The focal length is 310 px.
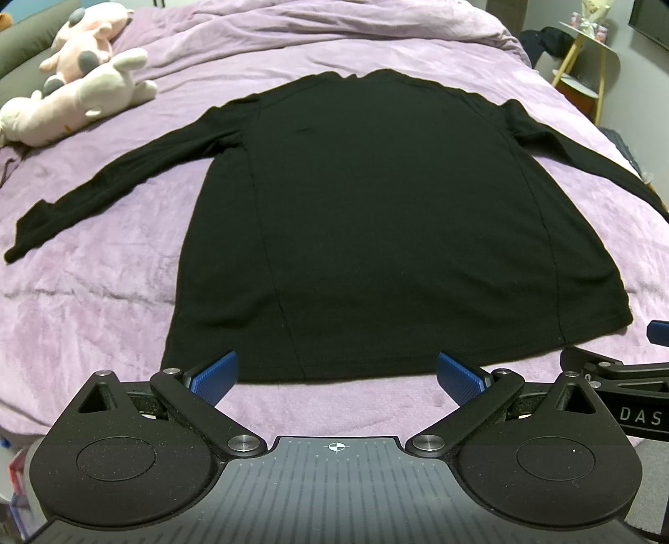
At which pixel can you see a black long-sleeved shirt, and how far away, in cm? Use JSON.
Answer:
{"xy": [368, 216], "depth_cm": 29.8}

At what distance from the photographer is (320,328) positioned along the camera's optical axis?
0.241m

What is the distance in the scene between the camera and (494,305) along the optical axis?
0.247 meters

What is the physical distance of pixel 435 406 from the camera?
21.0 centimetres

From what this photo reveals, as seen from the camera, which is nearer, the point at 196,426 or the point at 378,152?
the point at 196,426

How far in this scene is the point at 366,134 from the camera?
0.383 meters

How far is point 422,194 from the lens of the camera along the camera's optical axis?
1.031 ft

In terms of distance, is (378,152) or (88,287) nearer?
(88,287)

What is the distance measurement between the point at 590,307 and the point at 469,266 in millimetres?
146

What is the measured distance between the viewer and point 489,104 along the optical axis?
1.513 ft

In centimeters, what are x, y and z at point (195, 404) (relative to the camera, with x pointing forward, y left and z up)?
(7.3, 3.8, -3.4)

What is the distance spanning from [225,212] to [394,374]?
0.227 metres

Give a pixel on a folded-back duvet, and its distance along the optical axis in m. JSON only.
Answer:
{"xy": [335, 29], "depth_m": 0.718}

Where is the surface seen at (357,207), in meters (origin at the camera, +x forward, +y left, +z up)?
(0.305, -0.022, 0.068)

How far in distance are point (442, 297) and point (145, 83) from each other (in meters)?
0.772

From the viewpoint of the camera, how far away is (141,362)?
9.08 inches

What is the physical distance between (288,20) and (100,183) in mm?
734

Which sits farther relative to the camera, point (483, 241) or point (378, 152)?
point (378, 152)

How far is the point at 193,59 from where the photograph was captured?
672 mm

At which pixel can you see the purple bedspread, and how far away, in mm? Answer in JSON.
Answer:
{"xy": [83, 301], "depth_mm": 255}
